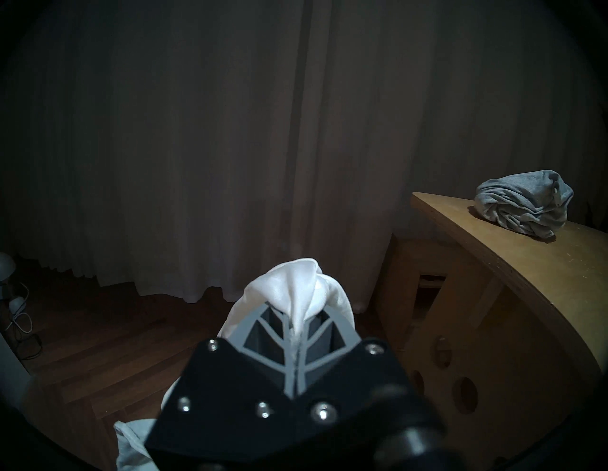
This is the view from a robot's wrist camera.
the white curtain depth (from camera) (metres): 0.784
